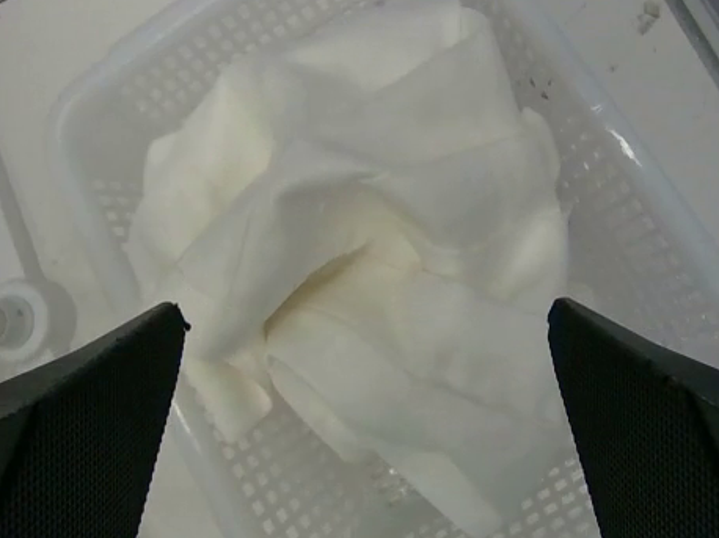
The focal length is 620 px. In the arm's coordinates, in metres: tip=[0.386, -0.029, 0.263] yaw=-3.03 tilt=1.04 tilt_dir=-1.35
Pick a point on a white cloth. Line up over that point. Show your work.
White cloth: pixel (350, 223)
Where the gripper would land: (422, 309)
Offset right in the image ≈ -0.037 m
Offset up in the image ≈ 0.042 m
Image right, in the arm's axes = (cos(yaw), sin(yaw)) = (cos(-3.03), sin(-3.03)) = (-0.994, -0.111)
Image up, in the arm's axes = (-sin(yaw), cos(yaw)) = (0.111, -0.994)
Move = offset right × image right + offset up × image up = -0.037 × (-0.994, -0.111) + 0.042 × (0.111, -0.994) = (0.041, -0.038) m
Target = tip + move = (0.386, -0.029) + (0.041, -0.038) = (0.427, -0.067) m
Length of the move = √(0.041² + (-0.038)²) = 0.056 m
Lined up before the move (within 0.02 m)? 0.056 ≥ 0.02, so no
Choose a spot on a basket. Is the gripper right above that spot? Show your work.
Basket: pixel (313, 521)
Where the gripper would land: (422, 309)
Offset right in the image ≈ -0.069 m
Offset up in the image ≈ -0.113 m
Image right, in the arm's axes = (cos(yaw), sin(yaw)) = (cos(-3.03), sin(-3.03)) = (-0.994, -0.111)
Image up, in the arm's axes = (-sin(yaw), cos(yaw)) = (0.111, -0.994)
Move = offset right × image right + offset up × image up = -0.069 × (-0.994, -0.111) + (-0.113) × (0.111, -0.994) = (0.056, 0.120) m
Target = tip + move = (0.386, -0.029) + (0.056, 0.120) = (0.442, 0.091) m
Length of the move = √(0.056² + 0.120²) = 0.132 m
Lined up (within 0.02 m)? 0.132 ≥ 0.02, so no
